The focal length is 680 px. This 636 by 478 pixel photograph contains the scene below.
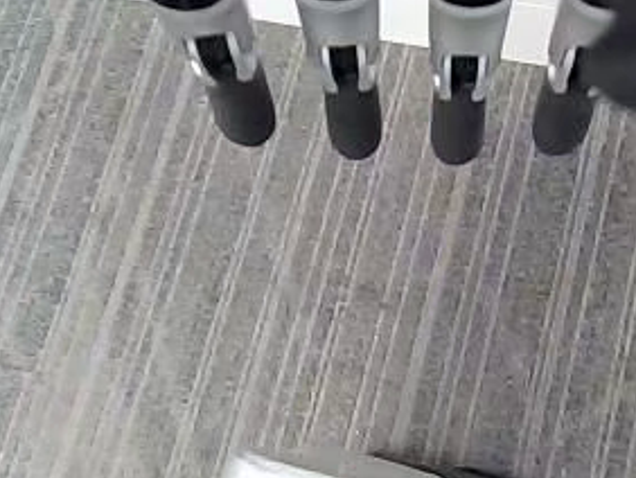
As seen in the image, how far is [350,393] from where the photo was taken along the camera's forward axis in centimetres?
61.1

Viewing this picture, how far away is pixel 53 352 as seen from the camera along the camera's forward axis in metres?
0.704

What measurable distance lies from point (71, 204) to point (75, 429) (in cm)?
21.7

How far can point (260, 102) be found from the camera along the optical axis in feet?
0.571

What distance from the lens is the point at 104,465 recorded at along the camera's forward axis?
0.662 meters

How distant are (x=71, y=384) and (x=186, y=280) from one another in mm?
139

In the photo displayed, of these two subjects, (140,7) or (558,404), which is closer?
(558,404)

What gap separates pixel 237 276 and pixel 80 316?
0.156 meters

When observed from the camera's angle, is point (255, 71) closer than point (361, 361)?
Yes

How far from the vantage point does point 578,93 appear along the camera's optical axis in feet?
0.515

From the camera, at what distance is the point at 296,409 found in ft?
2.039

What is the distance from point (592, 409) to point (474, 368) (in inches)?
4.11

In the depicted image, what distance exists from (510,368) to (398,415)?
10.6cm

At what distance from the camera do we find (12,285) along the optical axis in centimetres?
73.4

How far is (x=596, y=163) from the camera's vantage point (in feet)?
1.962

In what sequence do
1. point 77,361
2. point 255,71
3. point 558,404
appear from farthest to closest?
point 77,361
point 558,404
point 255,71

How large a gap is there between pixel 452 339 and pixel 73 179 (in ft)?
1.357

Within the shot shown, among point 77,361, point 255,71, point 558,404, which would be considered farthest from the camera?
point 77,361

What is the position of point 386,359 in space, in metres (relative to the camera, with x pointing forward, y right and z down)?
(0.609, 0.063, 0.106)

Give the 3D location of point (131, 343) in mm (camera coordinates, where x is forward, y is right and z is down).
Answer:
(683, -166, 96)

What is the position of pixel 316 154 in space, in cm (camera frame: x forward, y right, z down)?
(67.8, 0.2, -8.3)

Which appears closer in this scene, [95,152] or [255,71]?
[255,71]

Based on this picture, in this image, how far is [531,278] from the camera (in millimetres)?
589
